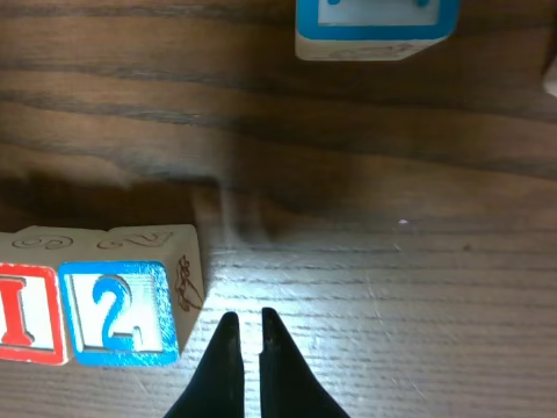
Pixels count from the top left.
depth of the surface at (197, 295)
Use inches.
I'd say 4.5 in.
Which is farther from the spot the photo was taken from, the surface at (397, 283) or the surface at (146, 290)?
I'd go with the surface at (397, 283).
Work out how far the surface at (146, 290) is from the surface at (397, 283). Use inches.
Close to 2.9 in.
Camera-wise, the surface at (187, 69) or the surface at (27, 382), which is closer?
The surface at (187, 69) sits closer.
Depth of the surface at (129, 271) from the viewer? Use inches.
Roughly 3.5 in from the viewpoint.
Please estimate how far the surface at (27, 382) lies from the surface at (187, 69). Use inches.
Roughly 5.2 in.
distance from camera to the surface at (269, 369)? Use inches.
The camera is 2.7 in from the surface at (269, 369).
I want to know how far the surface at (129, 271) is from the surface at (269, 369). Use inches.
Just about 1.7 in.
